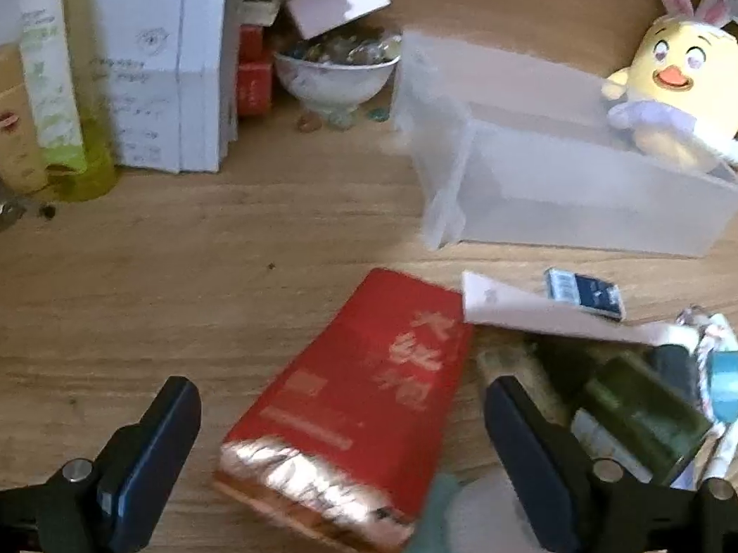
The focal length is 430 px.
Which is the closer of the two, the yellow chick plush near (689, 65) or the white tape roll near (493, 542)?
the white tape roll
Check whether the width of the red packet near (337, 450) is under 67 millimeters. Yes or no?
yes
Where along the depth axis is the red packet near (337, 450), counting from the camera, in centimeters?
10.6 centimeters
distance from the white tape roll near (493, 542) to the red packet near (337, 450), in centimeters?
5.3 centimeters
